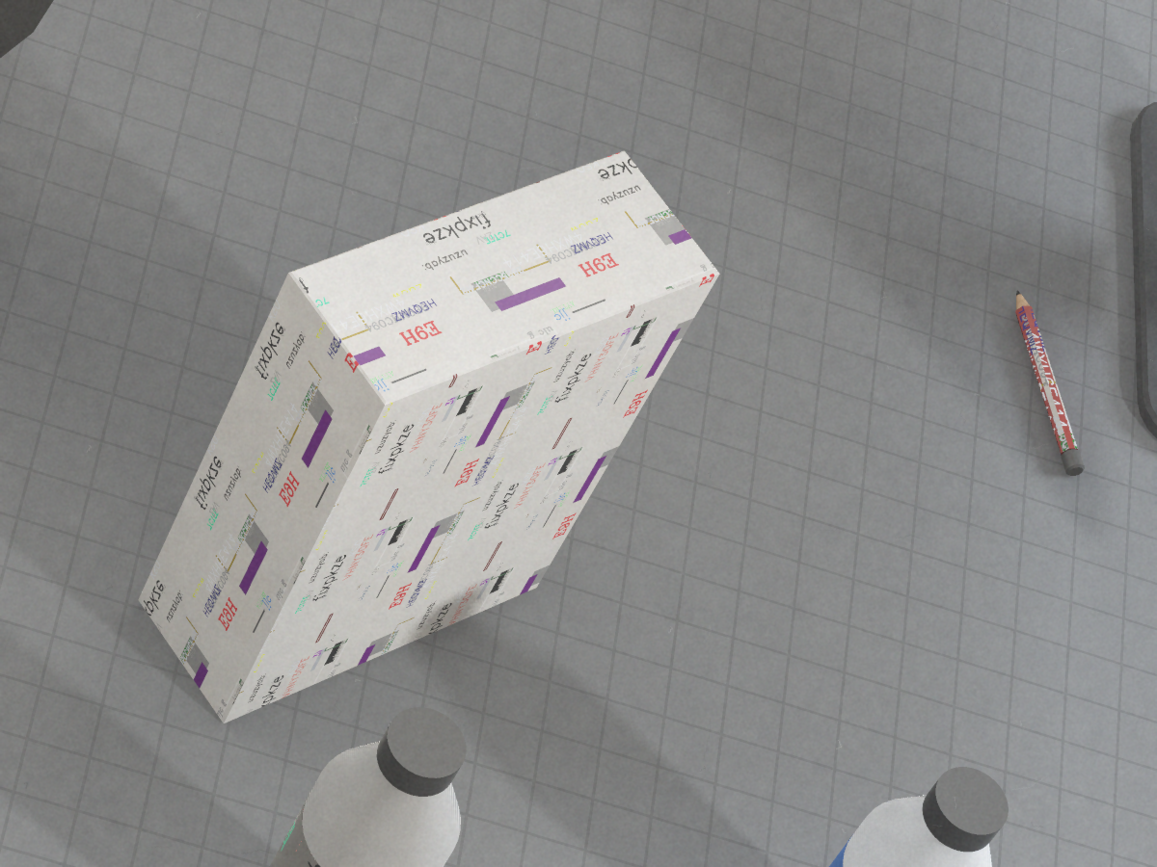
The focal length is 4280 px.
Input: Give the depth of the pencil @ (x=1048, y=387) relative to the camera. Roughly is fine.
Output: 6 ft
Input: Let me know the depth of the box @ (x=421, y=430). Roughly is fine.
Output: 5 ft
Input: Checking: how far is the spot at pixel (x=507, y=389) from my camera right now? Roughly is fine.
Output: 5 ft
Input: From the camera, how far is the spot at pixel (x=673, y=364)? Roughly is fine.
Output: 6 ft
Input: Check which of the spot at pixel (x=1126, y=340) and the spot at pixel (x=561, y=299) is farther from the camera.
Output: The spot at pixel (x=1126, y=340)
Input: From the camera, how far is the spot at pixel (x=1112, y=844)? Roughly is fine.
Output: 6 ft
Input: At what distance from the camera does the spot at pixel (x=635, y=835) appear? Roughly is fine.
Output: 6 ft
Input: What depth does the camera see the spot at pixel (x=357, y=394) at? Roughly is fine.
Output: 5 ft
